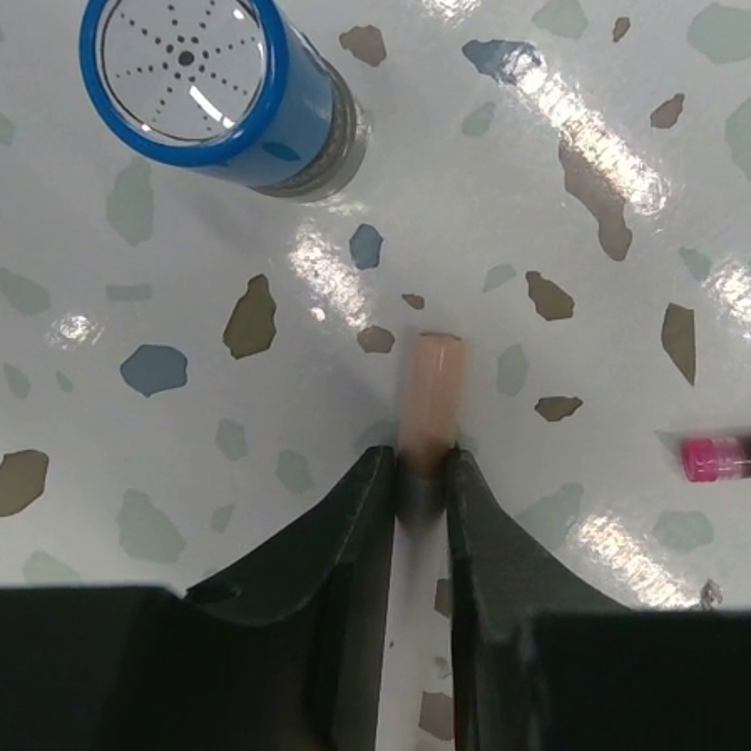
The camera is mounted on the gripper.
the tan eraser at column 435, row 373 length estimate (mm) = 33
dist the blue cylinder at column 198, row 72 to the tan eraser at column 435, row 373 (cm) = 7.9
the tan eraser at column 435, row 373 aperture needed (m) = 0.012
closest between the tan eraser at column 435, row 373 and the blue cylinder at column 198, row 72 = blue cylinder
